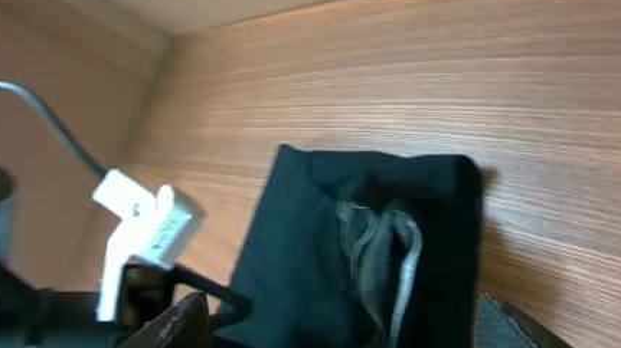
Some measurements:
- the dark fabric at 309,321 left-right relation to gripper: left
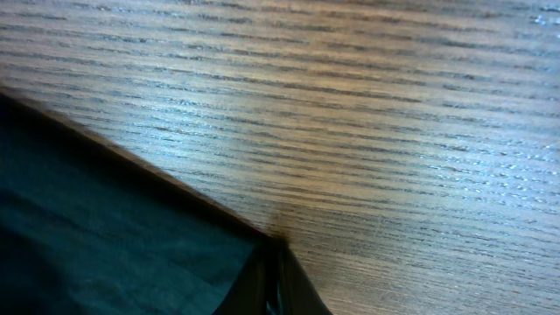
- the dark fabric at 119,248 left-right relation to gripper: left
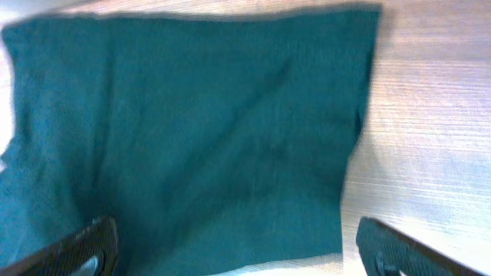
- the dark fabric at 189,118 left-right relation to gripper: left
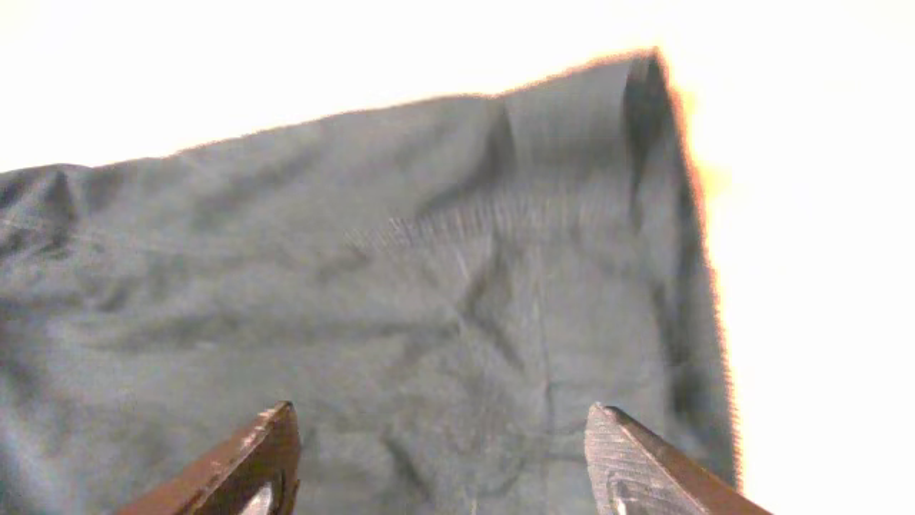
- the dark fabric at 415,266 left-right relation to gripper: left
